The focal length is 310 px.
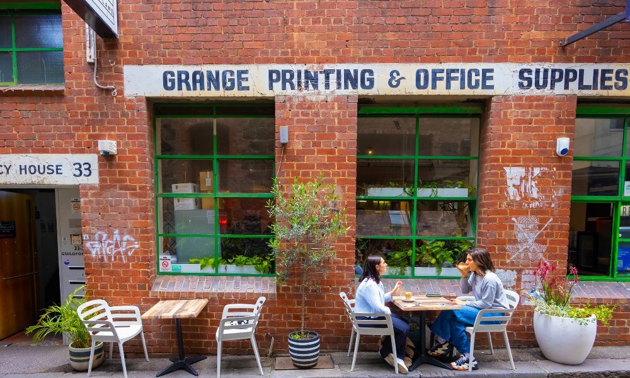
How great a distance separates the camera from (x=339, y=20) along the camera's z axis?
431cm

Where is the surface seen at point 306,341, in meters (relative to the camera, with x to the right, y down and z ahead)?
(-0.11, 1.90, 3.91)

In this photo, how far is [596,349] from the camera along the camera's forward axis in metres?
4.36

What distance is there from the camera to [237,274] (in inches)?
187

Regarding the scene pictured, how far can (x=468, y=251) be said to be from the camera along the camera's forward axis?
4645mm

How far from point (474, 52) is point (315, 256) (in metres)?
3.50

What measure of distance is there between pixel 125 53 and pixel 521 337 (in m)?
6.86

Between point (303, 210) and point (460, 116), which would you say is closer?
point (303, 210)

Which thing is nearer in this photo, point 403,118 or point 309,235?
point 309,235

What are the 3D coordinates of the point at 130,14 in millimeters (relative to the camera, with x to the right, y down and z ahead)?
(-2561, -2430, 4352)

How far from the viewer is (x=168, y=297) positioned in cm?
441

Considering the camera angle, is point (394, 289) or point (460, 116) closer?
point (394, 289)

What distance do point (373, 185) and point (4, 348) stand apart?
20.1 ft

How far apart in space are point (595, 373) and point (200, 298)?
511cm

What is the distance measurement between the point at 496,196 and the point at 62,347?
670 centimetres

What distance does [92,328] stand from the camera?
3.75 metres

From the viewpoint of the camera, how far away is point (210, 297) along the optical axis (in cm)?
443

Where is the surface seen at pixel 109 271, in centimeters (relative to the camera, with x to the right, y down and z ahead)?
(-290, 116, 443)

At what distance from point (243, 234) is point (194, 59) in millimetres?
2616

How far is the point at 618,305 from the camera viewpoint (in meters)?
4.39

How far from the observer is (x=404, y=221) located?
15.9ft
